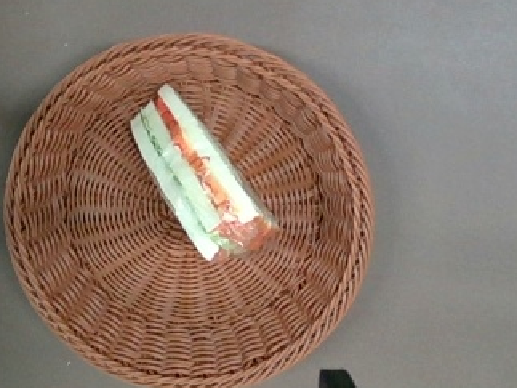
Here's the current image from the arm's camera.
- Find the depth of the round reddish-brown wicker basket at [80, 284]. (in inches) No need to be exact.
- 21 in
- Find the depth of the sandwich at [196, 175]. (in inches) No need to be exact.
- 17 in
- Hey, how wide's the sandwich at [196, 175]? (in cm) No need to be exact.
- 5 cm
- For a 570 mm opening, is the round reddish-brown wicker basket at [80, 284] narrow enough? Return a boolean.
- true
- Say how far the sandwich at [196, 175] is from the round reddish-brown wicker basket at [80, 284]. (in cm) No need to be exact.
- 17 cm
